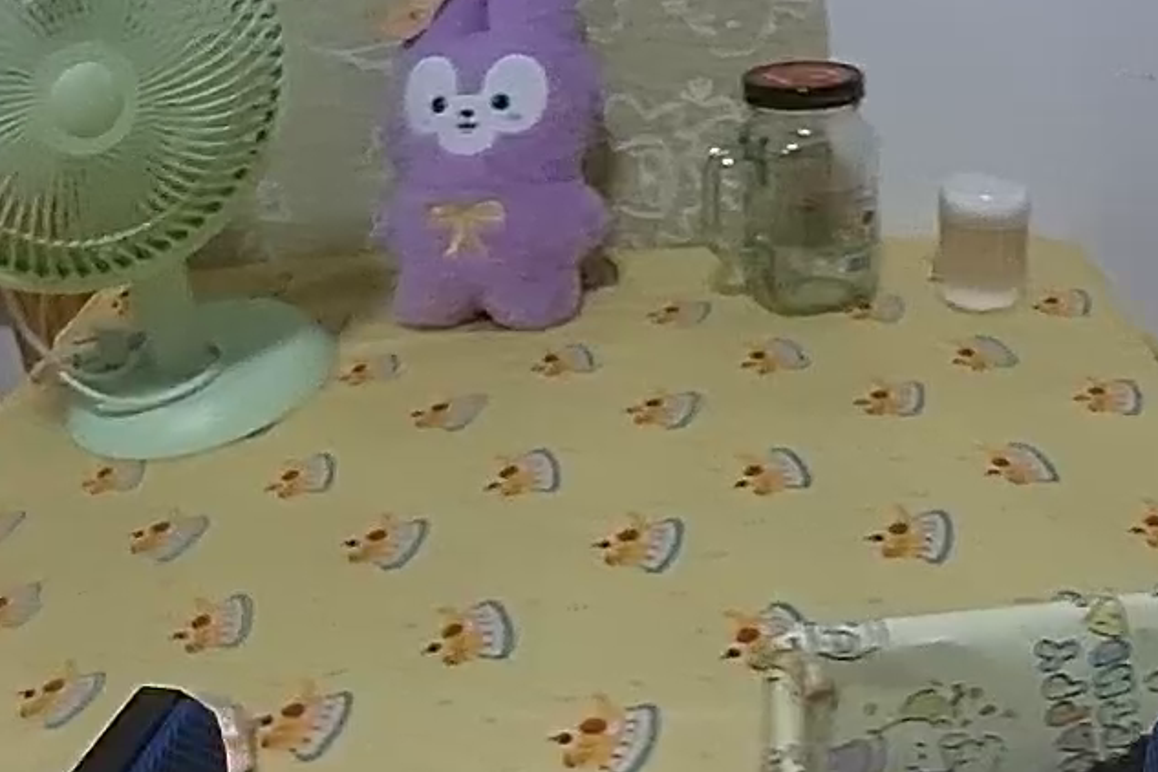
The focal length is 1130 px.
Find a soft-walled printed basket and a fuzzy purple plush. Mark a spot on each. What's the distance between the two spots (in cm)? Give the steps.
Soft-walled printed basket: pixel (1133, 668), depth ≈ 28.3 cm
Fuzzy purple plush: pixel (496, 183), depth ≈ 64.4 cm
Offset in the image plane ≈ 30.1 cm
Depth offset = 64.4 - 28.3 = 36.1 cm
Straight-line distance = sqrt(offset in the image plane^2 + depth offset^2) = sqrt(30.1^2 + 36.1^2) = 47.0 cm
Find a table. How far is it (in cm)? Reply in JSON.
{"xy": [511, 522], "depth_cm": 50.0}
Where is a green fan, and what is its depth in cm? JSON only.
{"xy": [90, 119], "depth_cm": 44.4}
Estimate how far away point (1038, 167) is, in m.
0.743
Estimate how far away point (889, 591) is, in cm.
44.1
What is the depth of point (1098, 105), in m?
0.721
